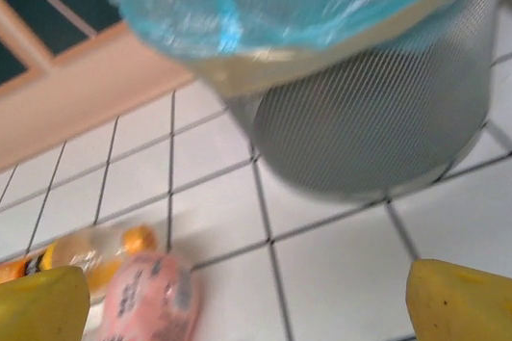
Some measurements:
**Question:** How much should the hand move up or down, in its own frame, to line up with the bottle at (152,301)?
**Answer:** down: 142 mm

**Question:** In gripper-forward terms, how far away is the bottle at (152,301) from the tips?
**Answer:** 116 mm

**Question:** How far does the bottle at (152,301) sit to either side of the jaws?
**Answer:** left: 60 mm

